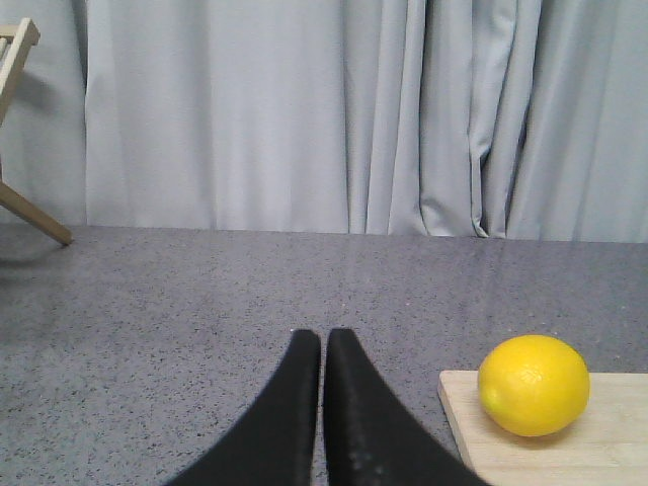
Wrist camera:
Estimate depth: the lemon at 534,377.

around 0.34 m

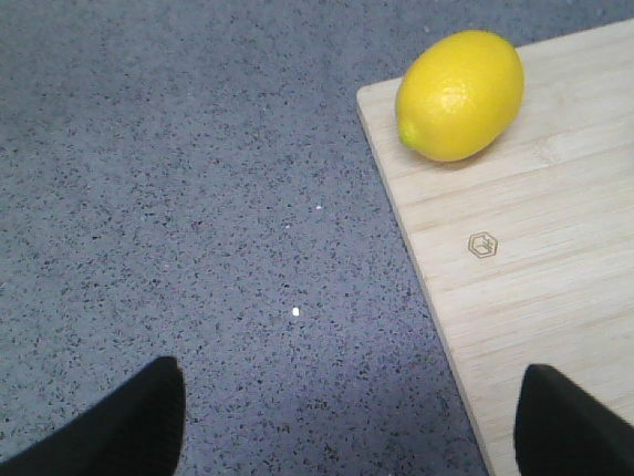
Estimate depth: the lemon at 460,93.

around 0.30 m

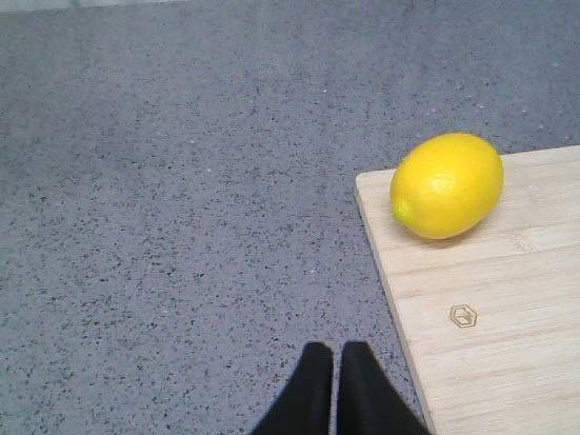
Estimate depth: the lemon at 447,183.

around 0.32 m

